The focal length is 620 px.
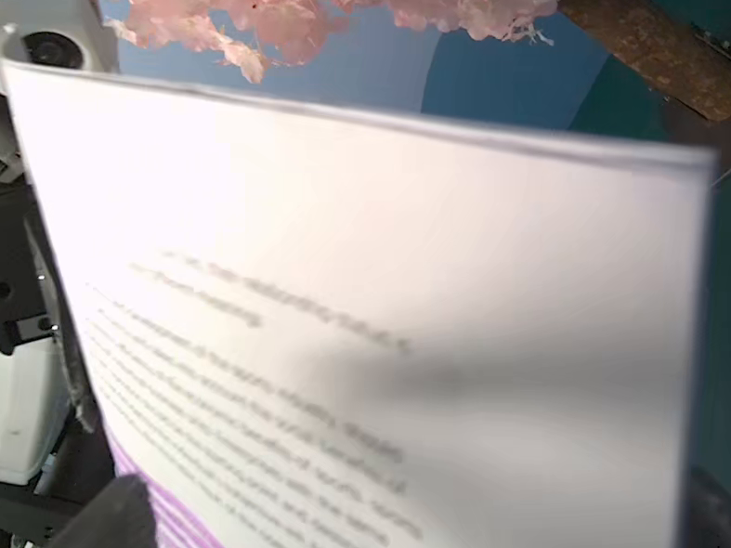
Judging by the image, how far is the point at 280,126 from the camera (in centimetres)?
7.8

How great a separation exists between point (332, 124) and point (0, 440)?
54.0cm

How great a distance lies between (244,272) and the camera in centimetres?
9.4

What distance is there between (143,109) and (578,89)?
31.76 inches

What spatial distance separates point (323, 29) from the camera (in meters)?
0.461

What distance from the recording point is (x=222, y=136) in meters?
0.085

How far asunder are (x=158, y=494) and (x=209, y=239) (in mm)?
64

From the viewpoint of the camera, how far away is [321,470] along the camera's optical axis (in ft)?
0.330

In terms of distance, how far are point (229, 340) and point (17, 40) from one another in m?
0.168

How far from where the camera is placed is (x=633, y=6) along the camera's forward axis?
0.488 metres

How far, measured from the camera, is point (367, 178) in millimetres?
73

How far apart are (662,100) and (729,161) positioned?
14.4cm

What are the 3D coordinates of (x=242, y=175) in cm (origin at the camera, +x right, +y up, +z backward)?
(-1.7, 1.3, -8.6)

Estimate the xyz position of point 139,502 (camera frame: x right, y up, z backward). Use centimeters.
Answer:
(-3.4, -3.1, -10.3)

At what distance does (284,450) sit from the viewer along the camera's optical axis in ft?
0.342

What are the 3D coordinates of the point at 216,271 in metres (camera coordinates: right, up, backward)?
(-0.023, 0.001, -0.098)

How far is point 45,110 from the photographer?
0.116m
